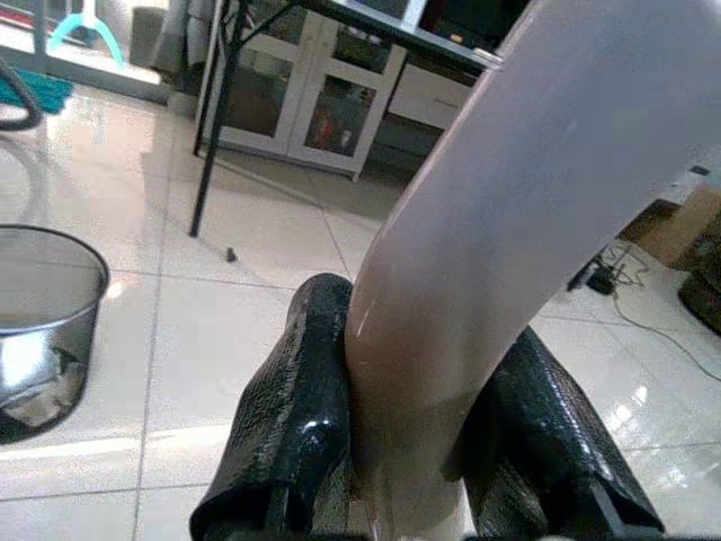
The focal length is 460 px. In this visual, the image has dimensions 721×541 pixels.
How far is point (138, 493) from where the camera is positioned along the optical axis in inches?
27.24

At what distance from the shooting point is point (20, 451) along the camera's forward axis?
0.683 meters

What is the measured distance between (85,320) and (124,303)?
0.348m

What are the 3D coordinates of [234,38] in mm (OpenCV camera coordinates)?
(-267, -494, 979)

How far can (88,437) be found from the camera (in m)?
0.731

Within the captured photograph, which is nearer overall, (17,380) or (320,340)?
(320,340)

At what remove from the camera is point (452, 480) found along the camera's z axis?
0.232 ft

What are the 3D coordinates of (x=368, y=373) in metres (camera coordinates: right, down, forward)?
(0.001, 0.014, 0.061)

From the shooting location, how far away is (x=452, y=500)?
0.074 m

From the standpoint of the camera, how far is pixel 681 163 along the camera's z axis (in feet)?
0.205

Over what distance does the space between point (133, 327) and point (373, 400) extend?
984mm

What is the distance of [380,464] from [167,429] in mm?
828

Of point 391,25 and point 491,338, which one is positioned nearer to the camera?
point 491,338

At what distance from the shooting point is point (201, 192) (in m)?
1.179

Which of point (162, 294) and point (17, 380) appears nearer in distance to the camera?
point (17, 380)

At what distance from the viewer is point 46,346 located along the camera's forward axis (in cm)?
60.4
